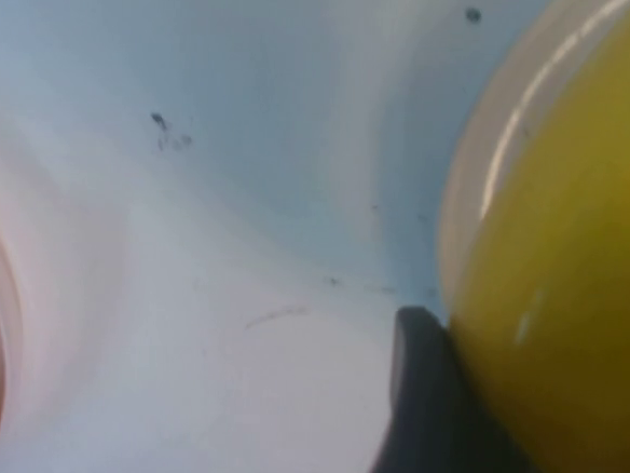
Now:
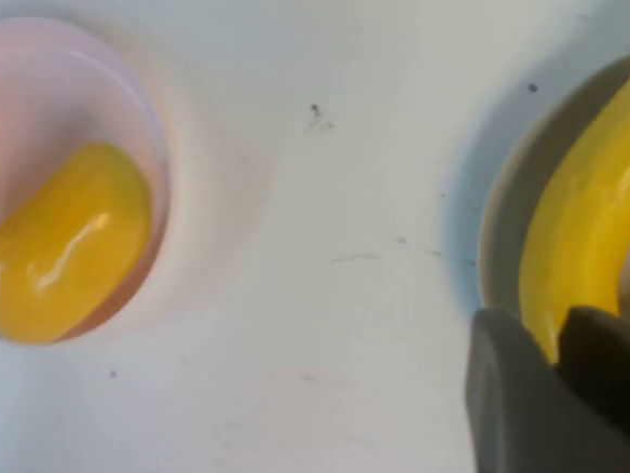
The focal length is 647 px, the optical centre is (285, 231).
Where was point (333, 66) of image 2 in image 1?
[164, 49]
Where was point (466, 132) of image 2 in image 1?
[386, 107]
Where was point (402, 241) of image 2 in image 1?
[334, 279]
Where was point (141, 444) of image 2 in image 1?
out of view
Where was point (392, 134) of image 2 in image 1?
[278, 133]
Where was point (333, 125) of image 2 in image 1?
[192, 138]
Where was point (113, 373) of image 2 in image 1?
out of view
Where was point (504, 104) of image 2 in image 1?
[433, 51]
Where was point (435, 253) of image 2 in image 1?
[383, 287]
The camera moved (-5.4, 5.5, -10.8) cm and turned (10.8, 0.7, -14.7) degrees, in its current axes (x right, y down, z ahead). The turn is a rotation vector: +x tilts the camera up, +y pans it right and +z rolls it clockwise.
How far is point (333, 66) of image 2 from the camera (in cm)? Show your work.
Match in image 1: (164, 49)
Lens distortion: small
With the camera's turn undone = (164, 49) rotated by (-10.8, -0.7, 14.7) degrees = (194, 149)
Disparity in x = 194 - 333 = -139 px
Pixels from centre = 194 - 285 = -91 px
Depth = (focal length * move right - pixels from centre * move ahead) / disparity = (647 * (-5.4) - (-91) * (-10.8)) / (-139) = (-3493.8 - 982.8) / (-139) = -4476.6 / (-139) = 32.2 cm
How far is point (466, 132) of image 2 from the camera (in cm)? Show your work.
Match in image 1: (386, 107)
Lens distortion: small
With the camera's turn undone = (386, 107) rotated by (-10.8, -0.7, 14.7) degrees = (389, 257)
Disparity in y = 257 - 132 = 125 px
Pixels from centre = 257 - 231 = 26 px
Depth = (focal length * move down - pixels from centre * move ahead) / disparity = (647 * 5.5 - 26 * (-10.8)) / 125 = (3558.5 - (-280.8)) / 125 = 3839.3 / 125 = 30.7 cm
